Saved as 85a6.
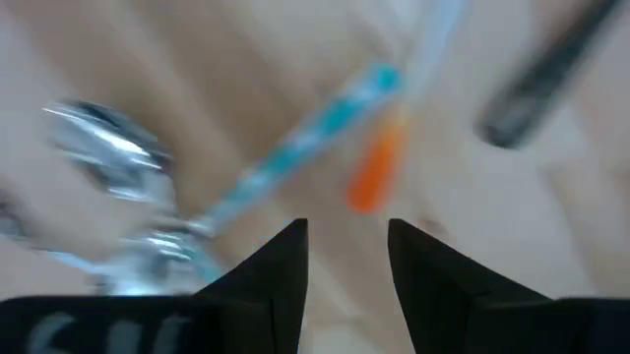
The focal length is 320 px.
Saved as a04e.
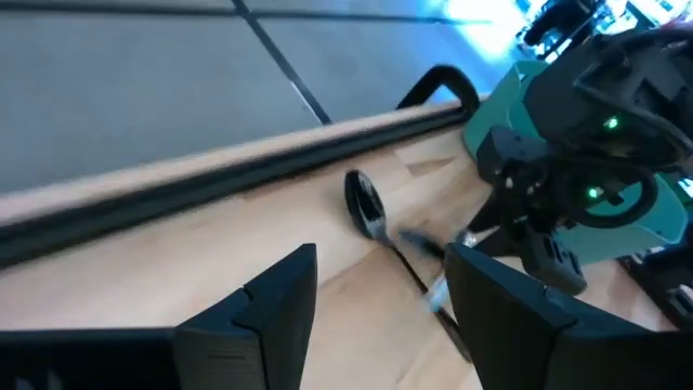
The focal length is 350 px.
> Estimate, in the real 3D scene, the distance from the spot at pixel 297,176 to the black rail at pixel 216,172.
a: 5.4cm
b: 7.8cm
b
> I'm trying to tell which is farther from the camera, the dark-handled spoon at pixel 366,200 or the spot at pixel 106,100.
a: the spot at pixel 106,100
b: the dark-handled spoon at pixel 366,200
a
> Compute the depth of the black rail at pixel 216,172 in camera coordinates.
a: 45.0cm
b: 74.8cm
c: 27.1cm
c
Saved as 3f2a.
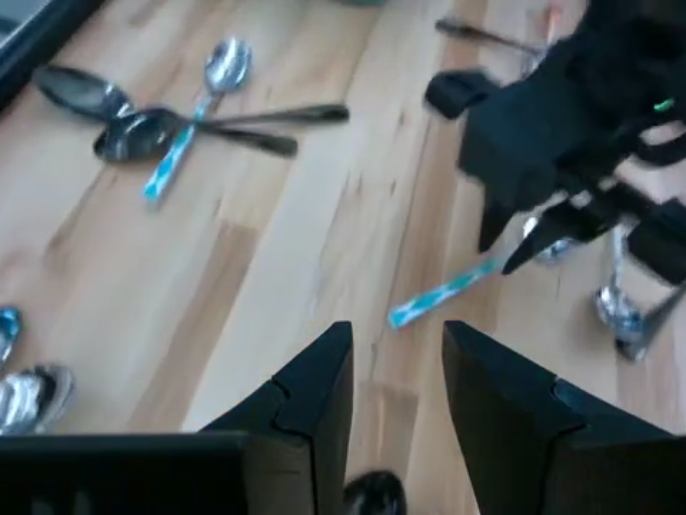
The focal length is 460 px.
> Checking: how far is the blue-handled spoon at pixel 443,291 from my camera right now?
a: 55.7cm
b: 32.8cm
b
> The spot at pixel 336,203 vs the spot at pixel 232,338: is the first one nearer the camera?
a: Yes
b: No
b
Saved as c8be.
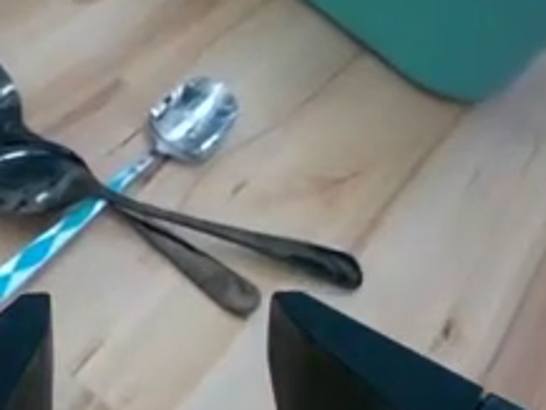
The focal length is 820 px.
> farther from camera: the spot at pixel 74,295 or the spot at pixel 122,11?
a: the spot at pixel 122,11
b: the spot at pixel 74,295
a
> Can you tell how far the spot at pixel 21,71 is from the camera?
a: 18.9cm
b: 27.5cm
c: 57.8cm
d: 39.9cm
d
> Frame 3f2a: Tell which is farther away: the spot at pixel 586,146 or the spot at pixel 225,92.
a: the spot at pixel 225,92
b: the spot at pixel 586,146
a
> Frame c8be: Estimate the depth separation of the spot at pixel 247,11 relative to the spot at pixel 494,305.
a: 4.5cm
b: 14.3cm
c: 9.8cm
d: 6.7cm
d
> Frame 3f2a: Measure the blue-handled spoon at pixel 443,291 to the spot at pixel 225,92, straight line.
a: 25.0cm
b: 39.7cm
a
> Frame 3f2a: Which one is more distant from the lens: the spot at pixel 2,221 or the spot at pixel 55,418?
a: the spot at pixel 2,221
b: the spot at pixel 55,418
a
